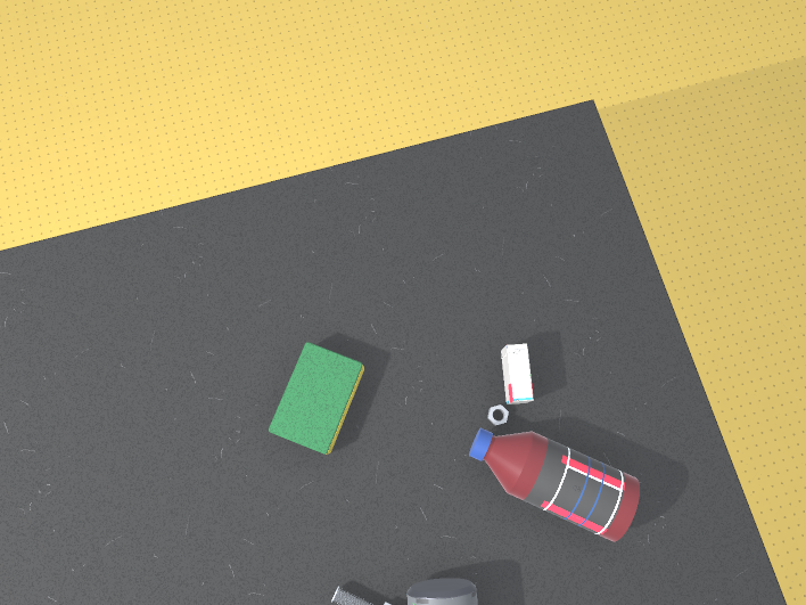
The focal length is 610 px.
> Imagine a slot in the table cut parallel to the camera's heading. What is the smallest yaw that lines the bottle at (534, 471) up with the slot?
approximately 63 deg
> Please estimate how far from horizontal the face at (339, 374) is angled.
approximately 0 deg
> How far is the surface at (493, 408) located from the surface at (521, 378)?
approximately 49 millimetres
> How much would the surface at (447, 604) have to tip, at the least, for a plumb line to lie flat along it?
approximately 84 deg
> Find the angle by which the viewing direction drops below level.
approximately 77 deg
